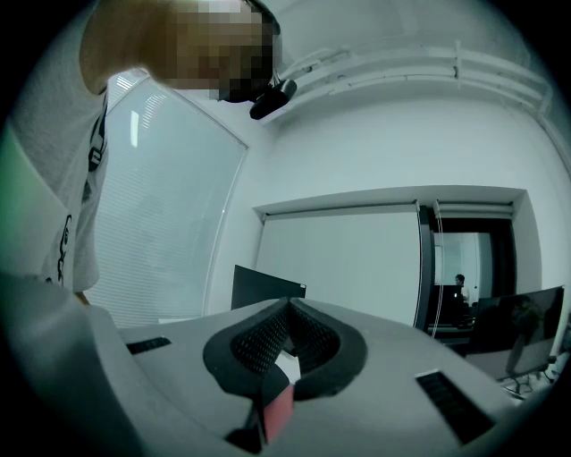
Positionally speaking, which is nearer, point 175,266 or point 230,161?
point 175,266

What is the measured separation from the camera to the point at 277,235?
4.233 ft

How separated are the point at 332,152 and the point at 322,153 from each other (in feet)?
0.347

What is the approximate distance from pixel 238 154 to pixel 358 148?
1.176 meters

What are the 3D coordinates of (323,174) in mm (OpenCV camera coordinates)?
(307, -431, 1014)

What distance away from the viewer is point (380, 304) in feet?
2.152

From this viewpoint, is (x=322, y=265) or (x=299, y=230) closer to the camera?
(x=322, y=265)

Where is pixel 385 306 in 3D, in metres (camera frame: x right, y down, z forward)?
(0.606, 0.472, 0.633)

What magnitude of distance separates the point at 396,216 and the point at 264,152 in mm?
1581

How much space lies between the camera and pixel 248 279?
2.820 ft

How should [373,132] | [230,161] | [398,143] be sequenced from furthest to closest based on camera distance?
[230,161]
[373,132]
[398,143]

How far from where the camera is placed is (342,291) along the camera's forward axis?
0.817 metres

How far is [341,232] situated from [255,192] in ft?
3.293

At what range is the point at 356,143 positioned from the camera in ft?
3.060

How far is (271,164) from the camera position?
4.992ft

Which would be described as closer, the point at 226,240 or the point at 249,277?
the point at 249,277

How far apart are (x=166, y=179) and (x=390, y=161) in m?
1.620

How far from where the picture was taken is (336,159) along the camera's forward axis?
994mm

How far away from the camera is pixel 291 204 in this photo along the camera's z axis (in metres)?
1.170

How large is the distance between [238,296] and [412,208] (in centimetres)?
137.9

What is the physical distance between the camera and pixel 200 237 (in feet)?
3.329

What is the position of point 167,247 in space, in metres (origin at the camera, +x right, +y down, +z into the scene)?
(-0.869, 0.136, 0.806)

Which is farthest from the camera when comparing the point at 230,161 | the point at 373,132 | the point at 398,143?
the point at 230,161
